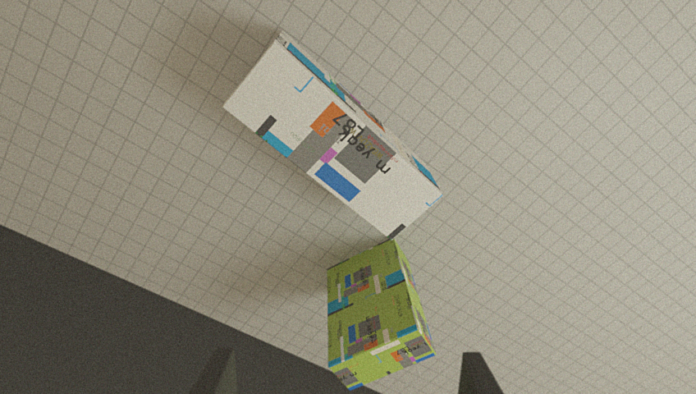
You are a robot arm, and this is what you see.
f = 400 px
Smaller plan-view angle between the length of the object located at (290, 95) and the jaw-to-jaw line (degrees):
43°
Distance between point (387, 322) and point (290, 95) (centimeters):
17.7 cm
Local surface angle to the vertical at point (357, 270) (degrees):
0°
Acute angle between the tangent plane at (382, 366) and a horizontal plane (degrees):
0°
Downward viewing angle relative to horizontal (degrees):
61°
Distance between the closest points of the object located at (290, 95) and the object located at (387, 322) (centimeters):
3.9 cm
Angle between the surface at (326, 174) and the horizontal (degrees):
0°
